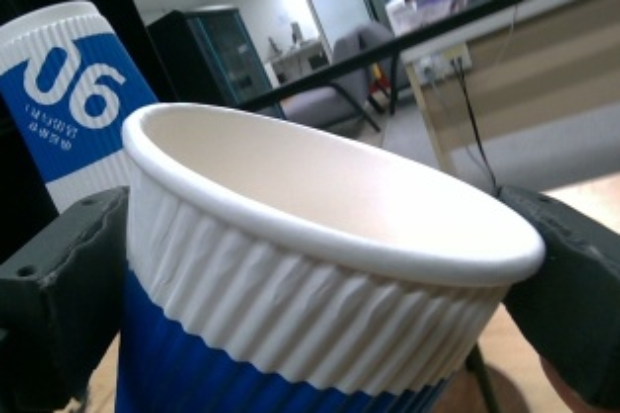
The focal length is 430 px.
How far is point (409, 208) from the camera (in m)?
0.105
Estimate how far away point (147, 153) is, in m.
0.062
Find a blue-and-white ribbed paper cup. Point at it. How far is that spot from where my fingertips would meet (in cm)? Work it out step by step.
Where the fingertips would meet: at (309, 218), depth ~ 11.2 cm
Blue-and-white ribbed paper cup: at (66, 72), depth ~ 19.1 cm
Forward = object depth - fingertip depth = 19.1 - 11.2 = 7.9 cm
Right of the fingertips ~ -10.2 cm
Down from the fingertips ~ -5.9 cm
Straight-line distance = sqrt(forward**2 + right**2 + down**2) = sqrt(7.9**2 + (-10.2)**2 + (-5.9)**2) = 14.2 cm
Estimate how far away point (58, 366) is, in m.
0.066
